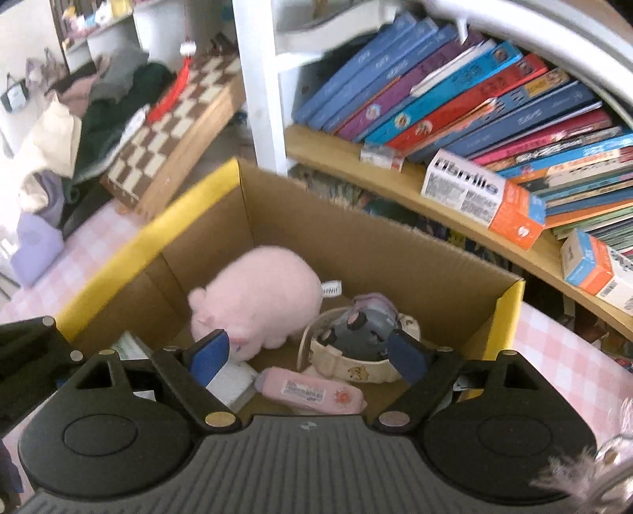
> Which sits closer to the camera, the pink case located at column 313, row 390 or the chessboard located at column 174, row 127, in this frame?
The pink case.
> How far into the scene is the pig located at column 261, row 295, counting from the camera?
19.9 centimeters.
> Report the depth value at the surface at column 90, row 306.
16.3 centimeters.
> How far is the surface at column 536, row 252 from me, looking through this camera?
26.0 centimeters.
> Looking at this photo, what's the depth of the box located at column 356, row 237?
21.0 centimeters.
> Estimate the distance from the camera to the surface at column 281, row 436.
5.0 centimeters.
